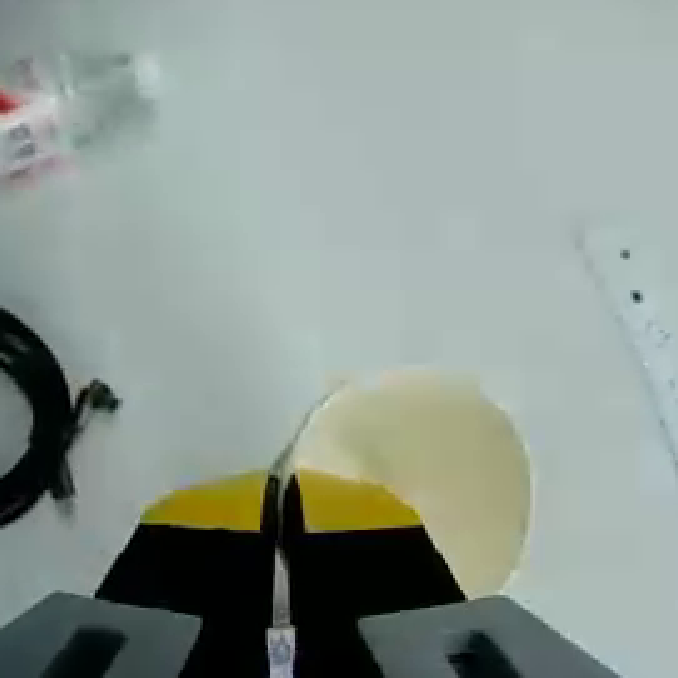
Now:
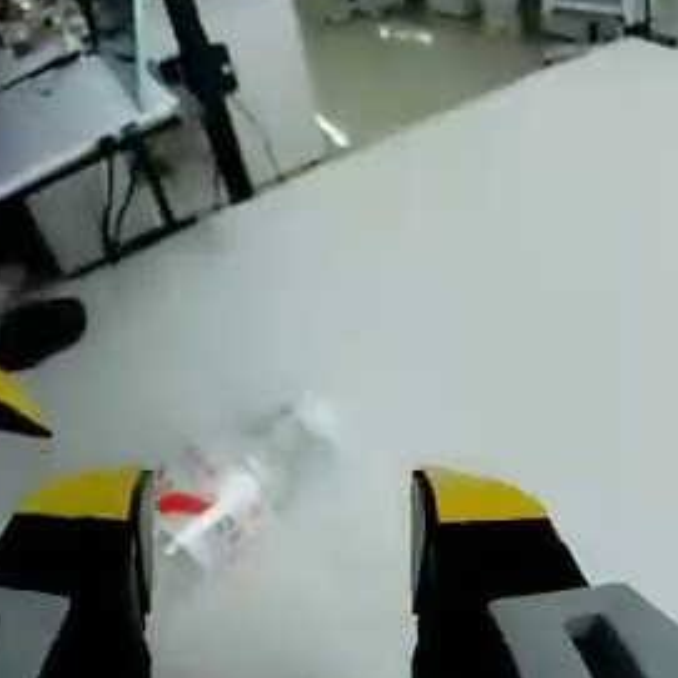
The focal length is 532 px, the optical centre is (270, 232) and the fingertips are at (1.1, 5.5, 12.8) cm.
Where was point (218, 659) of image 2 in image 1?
out of view
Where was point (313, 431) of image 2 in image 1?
[141, 88]
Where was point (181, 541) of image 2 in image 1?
out of view
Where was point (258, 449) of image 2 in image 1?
[82, 79]
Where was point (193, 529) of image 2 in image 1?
out of view
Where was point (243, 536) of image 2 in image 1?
[36, 154]
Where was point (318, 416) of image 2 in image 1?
[150, 75]
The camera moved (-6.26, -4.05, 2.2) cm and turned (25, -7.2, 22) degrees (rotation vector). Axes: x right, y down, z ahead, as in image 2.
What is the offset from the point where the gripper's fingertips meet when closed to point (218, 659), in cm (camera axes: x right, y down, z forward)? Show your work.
In image 1: out of view, so can't triangulate
Estimated depth ≈ 20.2 cm
Right of the camera ≈ -2.6 cm
Down from the camera ≈ 21.5 cm
From the fingertips = (right, down, depth) − fingertips = (-2.6, 21.5, 20.2) − (1.1, 5.5, 12.8) = (-3.7, 16.0, 7.4) cm
Would closing now pinch that exact spot? no
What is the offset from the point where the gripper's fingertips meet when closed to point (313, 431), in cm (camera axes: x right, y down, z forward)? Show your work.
In image 1: (141, 88)
Lens distortion: too large to triangulate
Estimated depth ≈ 27.7 cm
Right of the camera ≈ 2.4 cm
Down from the camera ≈ 10.9 cm
From the fingertips = (right, down, depth) − fingertips = (2.4, 10.9, 27.7) − (1.1, 5.5, 12.8) = (1.3, 5.4, 14.9) cm
Would closing now pinch that exact spot? no
